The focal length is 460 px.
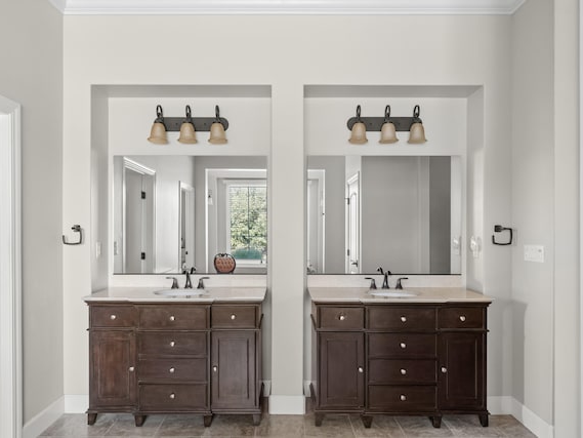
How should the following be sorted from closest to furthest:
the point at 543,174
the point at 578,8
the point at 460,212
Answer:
the point at 578,8 < the point at 543,174 < the point at 460,212

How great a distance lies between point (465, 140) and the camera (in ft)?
11.8

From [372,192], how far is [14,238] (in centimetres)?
249

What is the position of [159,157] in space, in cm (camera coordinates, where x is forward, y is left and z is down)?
(364, 106, -49)

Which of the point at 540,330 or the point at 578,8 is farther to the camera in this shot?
the point at 540,330

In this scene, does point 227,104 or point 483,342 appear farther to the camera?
point 227,104

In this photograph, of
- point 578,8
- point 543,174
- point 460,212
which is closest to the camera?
point 578,8

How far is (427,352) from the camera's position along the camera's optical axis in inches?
117

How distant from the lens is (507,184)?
3333 millimetres

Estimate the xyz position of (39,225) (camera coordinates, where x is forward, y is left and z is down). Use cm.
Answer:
(305, 168, 4)

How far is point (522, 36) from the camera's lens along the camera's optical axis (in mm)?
3175

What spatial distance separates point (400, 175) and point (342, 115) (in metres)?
0.66

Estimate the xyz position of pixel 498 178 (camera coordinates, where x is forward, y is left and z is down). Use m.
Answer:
(3.33, -1.52, -0.29)

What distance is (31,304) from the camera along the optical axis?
295cm

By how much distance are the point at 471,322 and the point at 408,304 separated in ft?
1.45

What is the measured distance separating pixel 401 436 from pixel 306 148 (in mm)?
2156

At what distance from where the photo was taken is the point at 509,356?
3298 mm

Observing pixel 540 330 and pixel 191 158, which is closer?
pixel 540 330

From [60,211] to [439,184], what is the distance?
288 centimetres

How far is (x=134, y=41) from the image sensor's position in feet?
11.0

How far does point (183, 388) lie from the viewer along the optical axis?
3012mm

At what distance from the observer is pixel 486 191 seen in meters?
3.33

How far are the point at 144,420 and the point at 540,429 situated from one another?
262 cm
